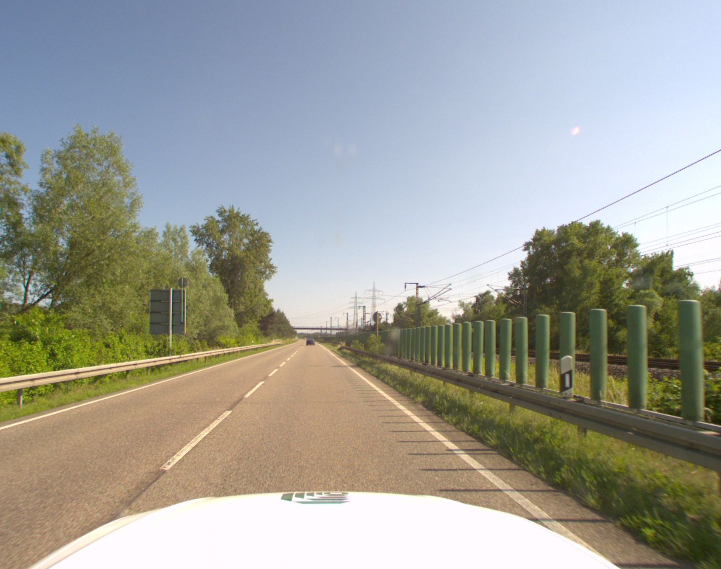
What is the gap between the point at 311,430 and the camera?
6488 mm

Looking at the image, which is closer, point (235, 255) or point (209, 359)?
point (209, 359)

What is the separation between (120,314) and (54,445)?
18761mm

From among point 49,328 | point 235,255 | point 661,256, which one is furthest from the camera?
point 661,256

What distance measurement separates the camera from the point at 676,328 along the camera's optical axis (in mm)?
4622

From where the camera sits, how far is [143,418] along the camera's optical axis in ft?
23.8

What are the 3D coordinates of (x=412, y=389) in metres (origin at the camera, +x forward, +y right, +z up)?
(11.06, 1.32, -2.80)

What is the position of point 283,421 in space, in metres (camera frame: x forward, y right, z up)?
(7.17, -1.42, -2.48)

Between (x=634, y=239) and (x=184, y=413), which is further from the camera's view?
(x=634, y=239)

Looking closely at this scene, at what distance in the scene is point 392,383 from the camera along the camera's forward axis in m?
13.0

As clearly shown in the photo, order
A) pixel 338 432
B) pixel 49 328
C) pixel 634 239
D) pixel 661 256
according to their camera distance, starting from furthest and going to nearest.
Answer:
pixel 634 239 > pixel 661 256 > pixel 49 328 > pixel 338 432

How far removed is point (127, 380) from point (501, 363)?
1320 centimetres

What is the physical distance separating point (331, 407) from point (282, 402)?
4.22 feet

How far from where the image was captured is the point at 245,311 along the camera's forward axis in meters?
62.5

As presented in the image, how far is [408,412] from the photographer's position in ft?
27.1

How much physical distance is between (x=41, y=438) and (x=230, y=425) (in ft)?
9.65

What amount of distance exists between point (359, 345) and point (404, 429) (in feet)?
81.3

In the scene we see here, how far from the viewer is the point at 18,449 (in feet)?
16.5

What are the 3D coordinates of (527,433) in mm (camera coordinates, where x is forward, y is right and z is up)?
(6013, 2343, -2121)

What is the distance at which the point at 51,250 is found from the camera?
668 inches

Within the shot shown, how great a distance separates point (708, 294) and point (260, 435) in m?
65.0

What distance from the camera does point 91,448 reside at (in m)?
5.11

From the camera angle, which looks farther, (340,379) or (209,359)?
(209,359)
